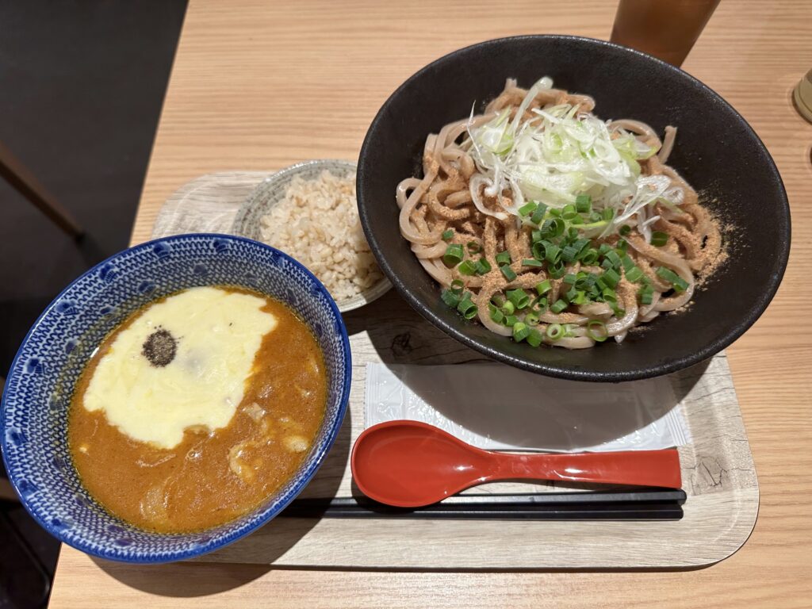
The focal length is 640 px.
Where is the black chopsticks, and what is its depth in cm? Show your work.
Position in the image: (511, 505)
Endpoints: (280, 515), (683, 502)
Span in the image = √((683 - 280)² + (515 - 502)²) = 403 px
True span ≈ 20.2 cm
Depth = focal length · true span / span in the image = 640 · 20.2 / 403 = 32.1 cm
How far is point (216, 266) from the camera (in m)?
0.349
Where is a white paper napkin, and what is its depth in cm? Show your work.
Position in the image: (528, 407)
Endpoints: (367, 392), (686, 424)
Span in the image = √((686 - 367)² + (424 - 392)²) = 321 px
True span ≈ 17.6 cm
Depth = focal length · true span / span in the image = 640 · 17.6 / 321 = 35.1 cm
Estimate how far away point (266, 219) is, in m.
0.403
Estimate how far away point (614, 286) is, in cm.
34.6
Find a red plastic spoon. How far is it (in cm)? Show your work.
Position in the image: (463, 465)
Endpoints: (350, 462), (677, 469)
Span in the image = √((677 - 350)² + (469 - 462)²) = 327 px
True span ≈ 16.9 cm
Depth = focal length · true span / span in the image = 640 · 16.9 / 327 = 33.1 cm
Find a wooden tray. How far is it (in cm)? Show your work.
Position in the image: (489, 541)
Endpoints: (157, 236), (741, 541)
Span in the image = √((741 - 157)² + (541 - 236)²) = 659 px
True span ≈ 33.4 cm
Depth = focal length · true span / span in the image = 640 · 33.4 / 659 = 32.4 cm
